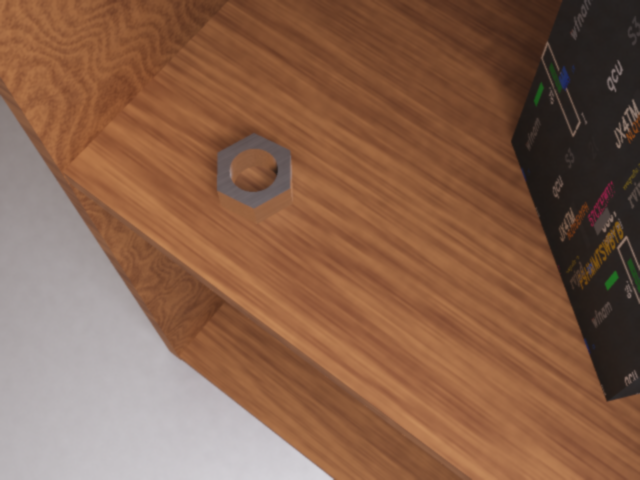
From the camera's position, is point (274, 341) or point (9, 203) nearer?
point (274, 341)

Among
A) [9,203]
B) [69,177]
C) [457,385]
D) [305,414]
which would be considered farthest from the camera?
[9,203]

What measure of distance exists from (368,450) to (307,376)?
5.9 centimetres

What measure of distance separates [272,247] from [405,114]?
7.2 centimetres

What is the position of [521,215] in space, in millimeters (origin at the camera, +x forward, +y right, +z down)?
(322, 72, -9)

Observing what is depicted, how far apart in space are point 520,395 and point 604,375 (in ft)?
0.090

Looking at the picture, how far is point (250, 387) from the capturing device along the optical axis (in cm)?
56.5

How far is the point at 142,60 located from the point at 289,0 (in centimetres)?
6.6

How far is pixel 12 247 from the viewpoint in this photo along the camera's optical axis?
61.5 cm

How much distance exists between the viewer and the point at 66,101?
0.308 meters

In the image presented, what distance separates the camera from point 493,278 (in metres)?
0.313

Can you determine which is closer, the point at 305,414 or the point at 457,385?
the point at 457,385

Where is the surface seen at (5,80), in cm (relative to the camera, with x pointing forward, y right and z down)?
(27.5, -9.6, -4.9)

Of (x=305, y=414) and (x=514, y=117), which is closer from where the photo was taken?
(x=514, y=117)

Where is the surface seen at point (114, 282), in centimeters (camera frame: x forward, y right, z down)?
(60.4, -13.8, 2.9)

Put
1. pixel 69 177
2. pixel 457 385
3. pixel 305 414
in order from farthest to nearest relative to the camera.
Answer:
pixel 305 414, pixel 69 177, pixel 457 385

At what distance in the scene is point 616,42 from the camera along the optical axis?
8.95 inches

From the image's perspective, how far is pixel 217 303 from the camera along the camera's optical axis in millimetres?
575

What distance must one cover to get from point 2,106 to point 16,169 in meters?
0.054

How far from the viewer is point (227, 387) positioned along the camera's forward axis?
56.5 cm

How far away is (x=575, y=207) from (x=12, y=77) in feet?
0.588

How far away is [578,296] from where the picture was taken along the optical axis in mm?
298

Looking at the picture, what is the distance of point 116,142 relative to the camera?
1.103 feet
